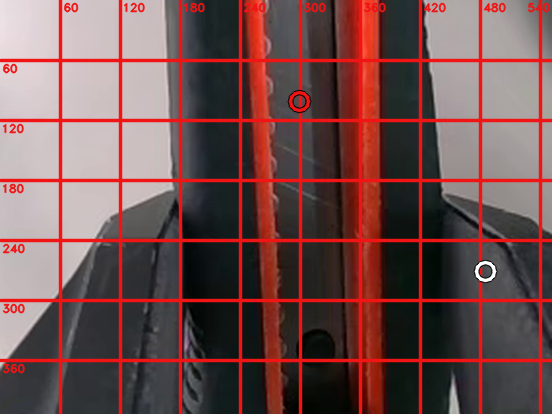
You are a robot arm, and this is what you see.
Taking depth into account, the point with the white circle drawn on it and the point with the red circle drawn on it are three centimetres apart.
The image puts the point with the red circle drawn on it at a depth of ten centimetres.
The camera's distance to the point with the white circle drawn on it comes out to eight centimetres.
